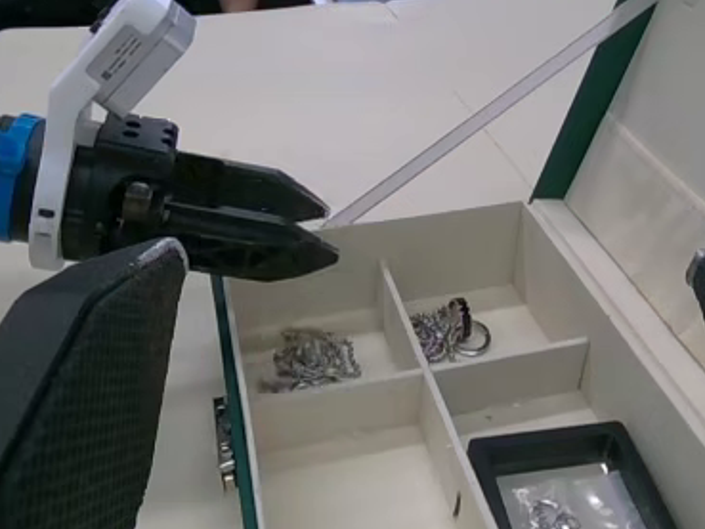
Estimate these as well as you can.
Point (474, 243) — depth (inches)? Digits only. 15.3
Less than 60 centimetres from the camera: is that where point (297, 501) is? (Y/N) Y.
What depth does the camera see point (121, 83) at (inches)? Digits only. 10.4
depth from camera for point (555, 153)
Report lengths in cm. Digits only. 37.7
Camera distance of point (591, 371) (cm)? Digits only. 33.7
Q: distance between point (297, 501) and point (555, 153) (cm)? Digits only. 20.7
